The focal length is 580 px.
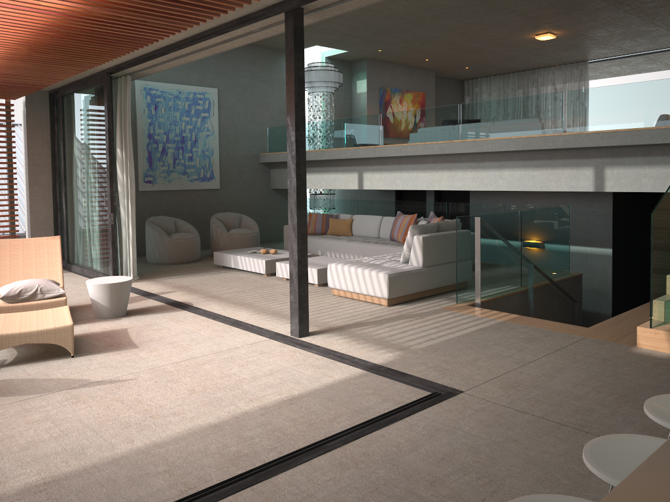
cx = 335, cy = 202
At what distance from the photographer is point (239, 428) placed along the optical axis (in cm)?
339

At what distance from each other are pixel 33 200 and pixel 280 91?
562 cm

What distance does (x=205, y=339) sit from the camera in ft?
17.3

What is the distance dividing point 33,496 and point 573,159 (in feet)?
23.3

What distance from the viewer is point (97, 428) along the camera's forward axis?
3418 millimetres

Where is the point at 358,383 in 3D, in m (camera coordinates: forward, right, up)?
(4.10, 0.17, -1.28)

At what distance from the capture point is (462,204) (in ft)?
31.7

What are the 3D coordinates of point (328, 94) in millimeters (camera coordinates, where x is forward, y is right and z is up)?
(13008, -140, 2434)

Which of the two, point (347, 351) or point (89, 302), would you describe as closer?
point (347, 351)

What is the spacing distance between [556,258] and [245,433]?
19.5 ft

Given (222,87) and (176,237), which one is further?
(222,87)

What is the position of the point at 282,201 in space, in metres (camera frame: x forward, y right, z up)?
(13.04, -1.19, 0.02)

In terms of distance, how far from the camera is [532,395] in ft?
12.4

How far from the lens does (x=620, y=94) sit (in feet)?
23.5

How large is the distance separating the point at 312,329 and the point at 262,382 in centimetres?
139

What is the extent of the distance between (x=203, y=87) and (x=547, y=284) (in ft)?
24.7

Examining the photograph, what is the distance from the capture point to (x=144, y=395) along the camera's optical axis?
12.9 feet

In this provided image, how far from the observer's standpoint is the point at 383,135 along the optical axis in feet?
33.2

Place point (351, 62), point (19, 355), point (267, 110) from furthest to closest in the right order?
point (351, 62) > point (267, 110) > point (19, 355)

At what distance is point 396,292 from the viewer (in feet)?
21.0

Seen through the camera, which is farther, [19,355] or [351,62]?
[351,62]

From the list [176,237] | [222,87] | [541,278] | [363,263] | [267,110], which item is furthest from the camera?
[267,110]

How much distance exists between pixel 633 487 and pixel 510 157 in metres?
7.78
